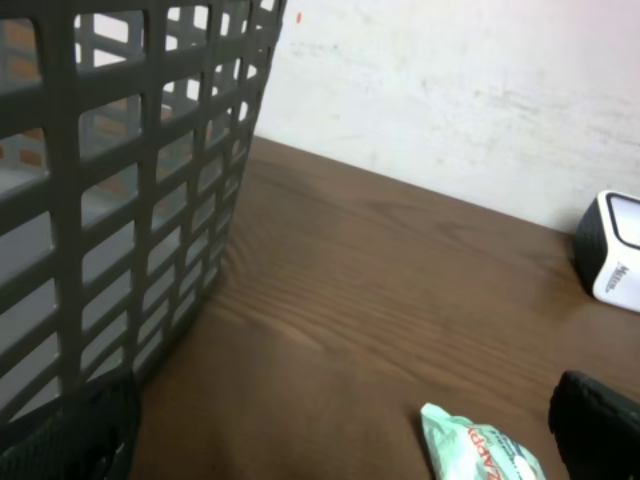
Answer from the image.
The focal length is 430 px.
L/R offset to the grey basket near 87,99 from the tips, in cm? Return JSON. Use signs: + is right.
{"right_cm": -6.1}
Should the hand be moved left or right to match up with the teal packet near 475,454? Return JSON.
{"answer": "right"}
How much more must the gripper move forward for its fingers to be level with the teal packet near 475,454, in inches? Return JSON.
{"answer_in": 3.6}
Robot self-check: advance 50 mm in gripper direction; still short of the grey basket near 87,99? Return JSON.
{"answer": false}
